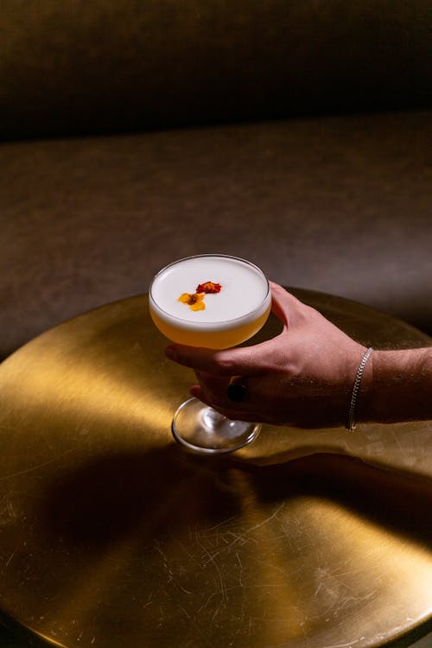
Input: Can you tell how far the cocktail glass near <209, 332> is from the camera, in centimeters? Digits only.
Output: 76.4
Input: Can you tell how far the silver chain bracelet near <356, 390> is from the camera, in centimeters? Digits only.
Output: 80.8
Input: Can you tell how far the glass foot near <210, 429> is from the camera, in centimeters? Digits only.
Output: 84.8
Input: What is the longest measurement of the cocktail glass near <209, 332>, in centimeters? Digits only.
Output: 15.5
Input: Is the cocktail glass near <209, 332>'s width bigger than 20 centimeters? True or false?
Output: False.
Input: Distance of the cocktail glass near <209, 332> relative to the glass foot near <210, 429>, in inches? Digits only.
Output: 4.6
